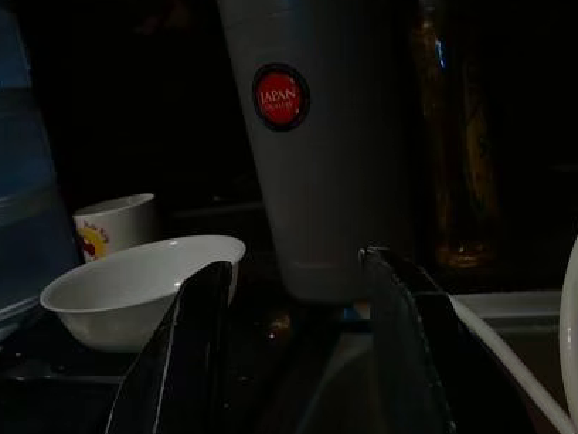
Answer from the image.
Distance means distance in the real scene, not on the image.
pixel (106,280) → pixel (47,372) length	4.2 in
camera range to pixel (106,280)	19.4 in
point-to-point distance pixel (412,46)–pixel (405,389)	15.4 in
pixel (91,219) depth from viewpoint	22.0 in
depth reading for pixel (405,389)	3.2 in
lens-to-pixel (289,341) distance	15.8 in
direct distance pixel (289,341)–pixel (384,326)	12.3 in
